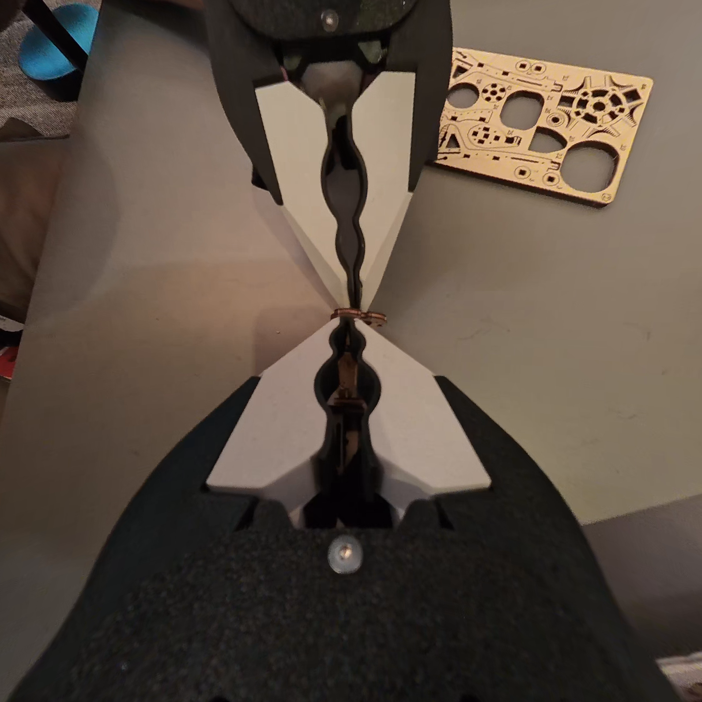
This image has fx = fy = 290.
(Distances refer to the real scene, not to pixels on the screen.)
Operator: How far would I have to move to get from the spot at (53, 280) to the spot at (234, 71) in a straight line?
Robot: I'd say 21.8 cm.
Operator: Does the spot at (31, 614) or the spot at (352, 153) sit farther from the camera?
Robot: I think the spot at (31, 614).
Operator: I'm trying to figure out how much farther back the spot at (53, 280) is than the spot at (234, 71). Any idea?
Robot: Roughly 11.0 cm farther from the camera.
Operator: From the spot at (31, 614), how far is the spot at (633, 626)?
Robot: My estimate is 33.0 cm.
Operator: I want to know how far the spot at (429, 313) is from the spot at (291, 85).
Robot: ~12.6 cm
